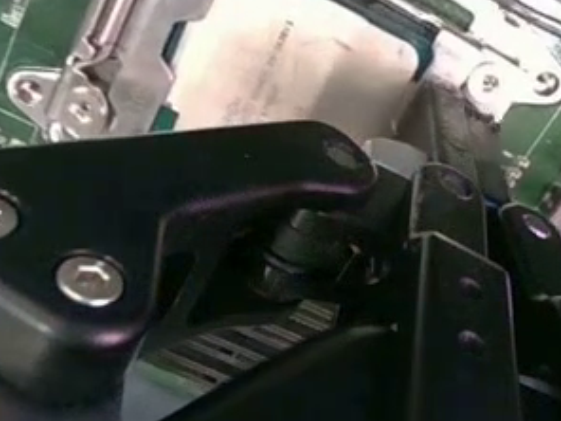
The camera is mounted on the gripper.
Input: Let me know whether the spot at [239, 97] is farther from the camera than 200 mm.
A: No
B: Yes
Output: A
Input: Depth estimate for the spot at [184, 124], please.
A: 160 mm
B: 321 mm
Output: A
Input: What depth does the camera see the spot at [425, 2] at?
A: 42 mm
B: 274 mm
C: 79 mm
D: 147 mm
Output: D
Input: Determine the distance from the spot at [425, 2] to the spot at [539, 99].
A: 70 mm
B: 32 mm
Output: B
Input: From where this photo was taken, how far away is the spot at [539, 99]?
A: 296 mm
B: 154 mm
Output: B
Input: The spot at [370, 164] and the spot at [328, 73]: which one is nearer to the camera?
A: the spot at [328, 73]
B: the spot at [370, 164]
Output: B
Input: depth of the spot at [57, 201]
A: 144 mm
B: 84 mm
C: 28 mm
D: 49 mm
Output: B
